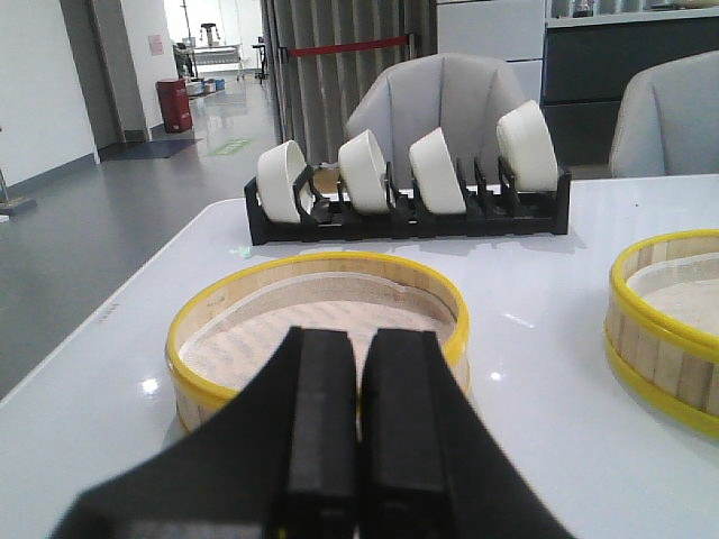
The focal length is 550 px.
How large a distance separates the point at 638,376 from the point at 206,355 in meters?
0.318

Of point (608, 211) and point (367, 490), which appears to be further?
point (608, 211)

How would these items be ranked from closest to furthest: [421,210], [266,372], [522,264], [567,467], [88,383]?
[266,372]
[567,467]
[88,383]
[522,264]
[421,210]

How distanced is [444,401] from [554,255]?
578mm

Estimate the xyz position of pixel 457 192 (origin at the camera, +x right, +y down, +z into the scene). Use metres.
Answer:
(0.120, -0.064, 0.676)

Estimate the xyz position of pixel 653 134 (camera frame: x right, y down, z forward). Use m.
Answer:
(0.527, -0.199, 1.000)

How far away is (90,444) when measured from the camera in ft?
1.274

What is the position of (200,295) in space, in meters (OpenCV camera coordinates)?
(-0.130, 0.042, 0.450)

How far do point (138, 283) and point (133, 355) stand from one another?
0.524ft

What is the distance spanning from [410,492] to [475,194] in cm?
73.6

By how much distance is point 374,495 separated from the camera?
0.072 m

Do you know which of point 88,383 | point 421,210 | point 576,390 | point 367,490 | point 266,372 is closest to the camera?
point 367,490

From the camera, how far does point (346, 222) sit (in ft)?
2.334

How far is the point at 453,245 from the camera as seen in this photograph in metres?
0.679

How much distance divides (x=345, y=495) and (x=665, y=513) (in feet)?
1.010

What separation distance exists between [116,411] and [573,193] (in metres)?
0.681

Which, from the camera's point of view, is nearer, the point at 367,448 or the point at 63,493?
the point at 367,448

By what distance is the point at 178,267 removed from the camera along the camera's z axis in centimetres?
67.2

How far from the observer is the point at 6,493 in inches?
13.78

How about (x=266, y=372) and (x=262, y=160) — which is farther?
(x=262, y=160)

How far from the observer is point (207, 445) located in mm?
75

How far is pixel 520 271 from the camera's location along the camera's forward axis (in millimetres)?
599

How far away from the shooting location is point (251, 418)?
8.3 centimetres
